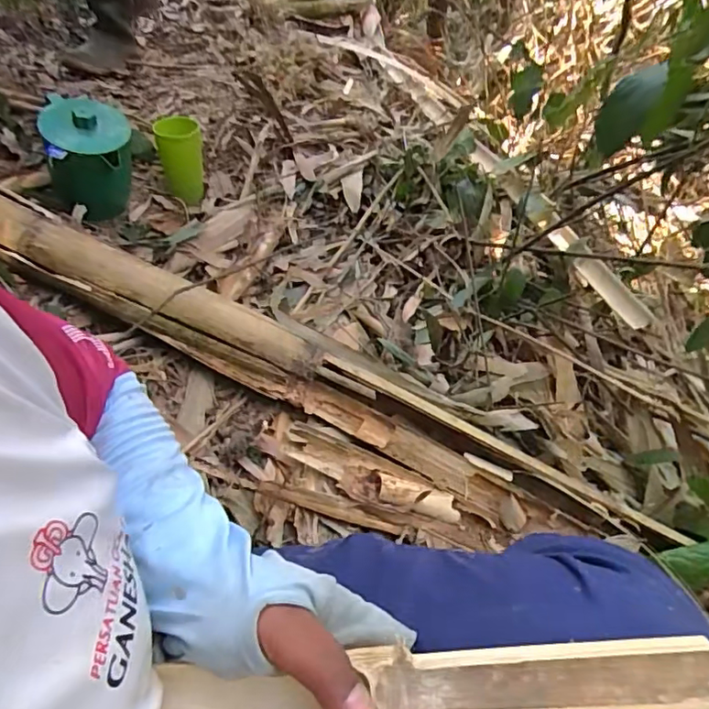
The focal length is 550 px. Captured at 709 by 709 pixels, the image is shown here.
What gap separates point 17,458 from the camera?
0.737 feet

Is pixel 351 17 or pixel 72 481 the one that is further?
pixel 351 17

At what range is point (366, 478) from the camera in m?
0.70

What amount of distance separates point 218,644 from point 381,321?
630 mm

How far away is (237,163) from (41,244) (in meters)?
0.44

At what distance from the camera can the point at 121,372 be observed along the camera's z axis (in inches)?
16.10

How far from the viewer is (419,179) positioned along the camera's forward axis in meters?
1.06

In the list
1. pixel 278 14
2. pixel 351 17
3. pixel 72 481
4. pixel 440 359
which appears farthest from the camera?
pixel 351 17

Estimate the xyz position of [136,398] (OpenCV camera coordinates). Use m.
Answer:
(-0.157, 0.032, 0.400)

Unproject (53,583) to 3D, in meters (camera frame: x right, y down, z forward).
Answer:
(-0.120, 0.091, 0.220)

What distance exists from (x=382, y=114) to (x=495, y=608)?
136.3 centimetres

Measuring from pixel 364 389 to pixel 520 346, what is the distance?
34.1 centimetres

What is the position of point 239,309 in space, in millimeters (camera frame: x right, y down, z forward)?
(-166, -65, 796)

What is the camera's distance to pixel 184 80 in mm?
1493

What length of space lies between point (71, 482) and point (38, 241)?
2.243ft

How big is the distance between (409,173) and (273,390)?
555 millimetres

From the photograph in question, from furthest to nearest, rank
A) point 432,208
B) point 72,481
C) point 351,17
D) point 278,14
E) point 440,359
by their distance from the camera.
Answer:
point 351,17, point 278,14, point 432,208, point 440,359, point 72,481

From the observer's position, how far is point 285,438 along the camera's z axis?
0.74 meters

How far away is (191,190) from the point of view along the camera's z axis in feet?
3.43

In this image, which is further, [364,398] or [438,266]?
[438,266]

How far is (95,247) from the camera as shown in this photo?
0.82 meters

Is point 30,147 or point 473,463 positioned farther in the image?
point 30,147

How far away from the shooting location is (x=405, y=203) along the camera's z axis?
1.05 m
